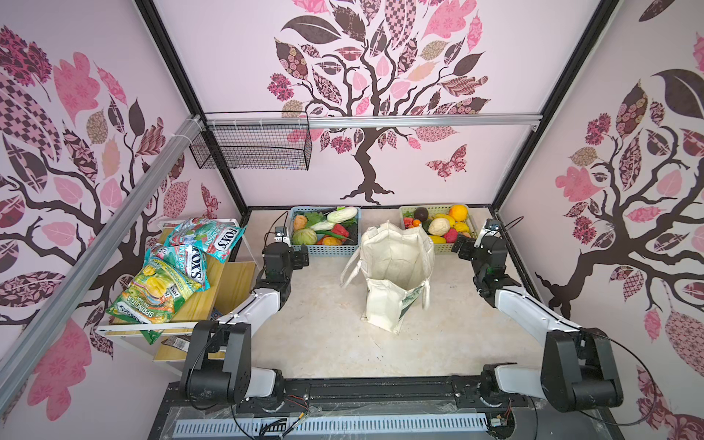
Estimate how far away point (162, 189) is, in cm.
76.4
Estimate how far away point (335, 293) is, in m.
0.965
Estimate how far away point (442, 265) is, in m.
1.040
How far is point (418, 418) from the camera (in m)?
0.724
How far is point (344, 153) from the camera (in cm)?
106.9
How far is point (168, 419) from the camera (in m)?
0.723
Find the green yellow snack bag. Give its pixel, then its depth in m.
(160, 286), 0.550 m
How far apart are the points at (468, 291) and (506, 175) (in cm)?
55.2
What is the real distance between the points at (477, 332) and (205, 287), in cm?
81.1
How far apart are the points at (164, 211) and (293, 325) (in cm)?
52.3
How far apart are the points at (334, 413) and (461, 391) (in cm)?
36.5
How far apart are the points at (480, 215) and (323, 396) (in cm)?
96.0
